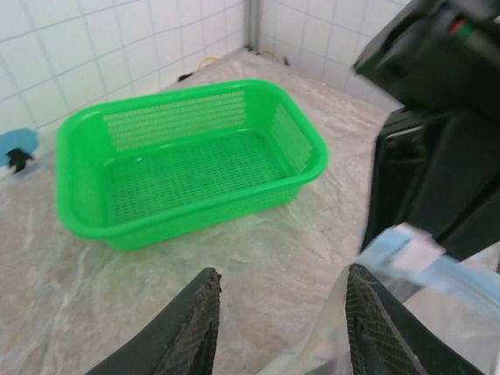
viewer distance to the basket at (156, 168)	598 mm
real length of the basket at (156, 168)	375 mm
